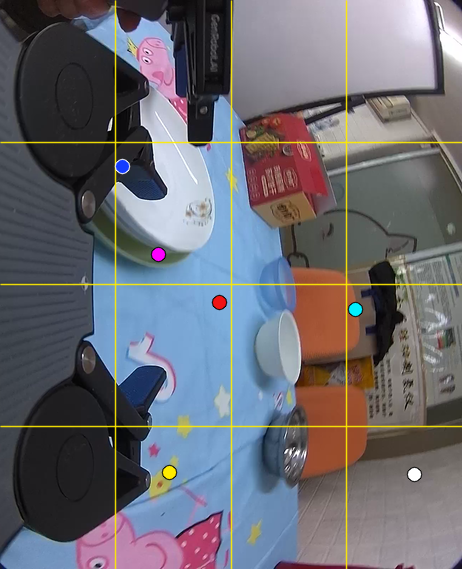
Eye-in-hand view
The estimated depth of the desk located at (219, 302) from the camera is 32.3 centimetres.
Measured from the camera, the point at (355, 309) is 91.5 centimetres away.
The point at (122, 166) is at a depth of 6.9 centimetres.
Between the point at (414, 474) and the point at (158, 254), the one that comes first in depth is the point at (158, 254).
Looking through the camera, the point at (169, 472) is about 18.5 centimetres away.
